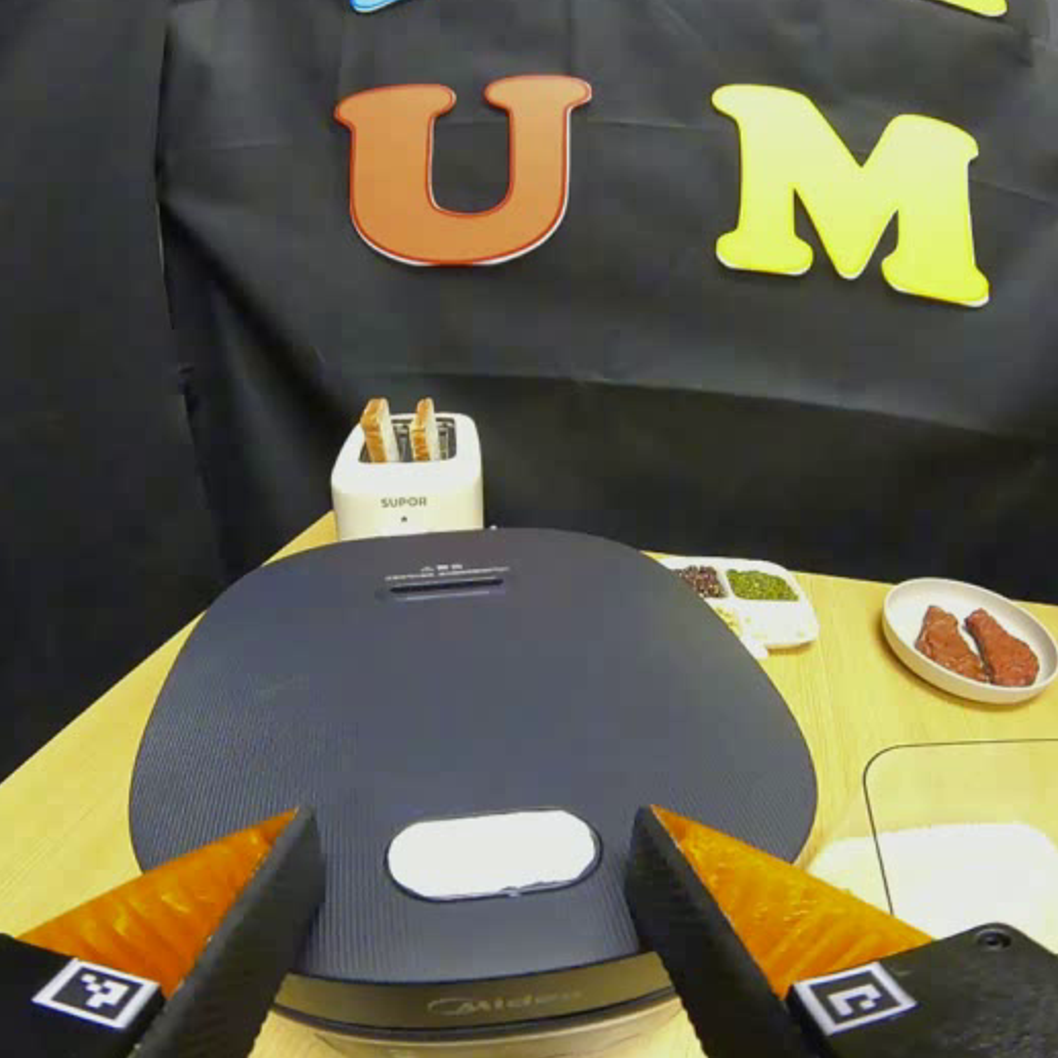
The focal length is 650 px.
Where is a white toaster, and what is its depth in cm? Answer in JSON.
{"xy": [410, 477], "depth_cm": 46.6}
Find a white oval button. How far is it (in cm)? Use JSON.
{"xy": [496, 854], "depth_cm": 13.9}
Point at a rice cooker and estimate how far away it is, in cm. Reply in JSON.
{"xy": [477, 735], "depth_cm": 17.4}
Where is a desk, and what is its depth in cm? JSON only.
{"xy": [56, 825], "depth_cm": 31.6}
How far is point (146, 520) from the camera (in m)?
0.79
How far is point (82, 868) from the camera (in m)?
0.29
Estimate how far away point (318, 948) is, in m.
0.12
